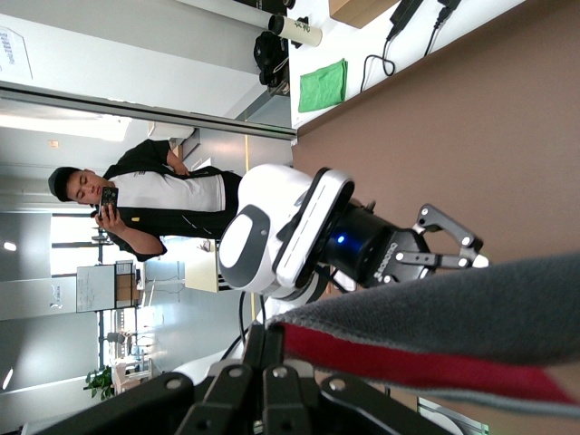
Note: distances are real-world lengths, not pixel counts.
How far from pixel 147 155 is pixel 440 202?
169.4cm

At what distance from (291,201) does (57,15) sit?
2463 mm

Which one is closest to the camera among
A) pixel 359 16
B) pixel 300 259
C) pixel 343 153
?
pixel 300 259

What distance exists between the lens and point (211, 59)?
8.286 feet

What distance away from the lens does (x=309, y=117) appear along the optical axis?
4.612 feet

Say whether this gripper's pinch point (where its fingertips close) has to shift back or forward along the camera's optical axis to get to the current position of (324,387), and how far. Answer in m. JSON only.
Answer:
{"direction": "back", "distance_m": 0.054}

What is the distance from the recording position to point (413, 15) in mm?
976

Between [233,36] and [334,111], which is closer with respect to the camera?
[334,111]

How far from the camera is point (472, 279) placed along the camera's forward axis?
0.181 metres

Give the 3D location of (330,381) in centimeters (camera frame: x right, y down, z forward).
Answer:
(1.2, 5.2, 11.1)

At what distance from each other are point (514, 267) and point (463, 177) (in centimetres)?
75.0

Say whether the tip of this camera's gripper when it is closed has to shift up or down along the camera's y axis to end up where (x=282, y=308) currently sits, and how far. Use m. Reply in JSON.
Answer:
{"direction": "down", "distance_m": 0.046}

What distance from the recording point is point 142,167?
77.52 inches

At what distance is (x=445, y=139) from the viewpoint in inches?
35.36

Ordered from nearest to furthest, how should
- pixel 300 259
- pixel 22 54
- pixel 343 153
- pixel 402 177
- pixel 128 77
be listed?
1. pixel 300 259
2. pixel 402 177
3. pixel 343 153
4. pixel 22 54
5. pixel 128 77

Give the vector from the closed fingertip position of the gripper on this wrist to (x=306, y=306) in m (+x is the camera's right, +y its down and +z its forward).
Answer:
(0.018, -0.019, 0.000)

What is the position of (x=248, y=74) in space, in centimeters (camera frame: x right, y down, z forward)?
(-33.6, -111.3, 269.7)

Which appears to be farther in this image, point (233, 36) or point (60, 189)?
point (233, 36)

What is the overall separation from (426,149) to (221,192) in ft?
4.340

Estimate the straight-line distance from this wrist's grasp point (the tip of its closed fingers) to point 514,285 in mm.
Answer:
127

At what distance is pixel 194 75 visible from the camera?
2673 millimetres

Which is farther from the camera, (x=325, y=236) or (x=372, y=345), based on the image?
(x=325, y=236)

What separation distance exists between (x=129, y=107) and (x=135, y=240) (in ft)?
3.081

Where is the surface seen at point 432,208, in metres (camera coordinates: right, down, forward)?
(0.135, -0.010, 0.336)

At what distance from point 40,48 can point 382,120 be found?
93.05 inches

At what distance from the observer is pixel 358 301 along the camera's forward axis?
0.168 m

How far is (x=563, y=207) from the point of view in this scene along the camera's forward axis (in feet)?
2.222
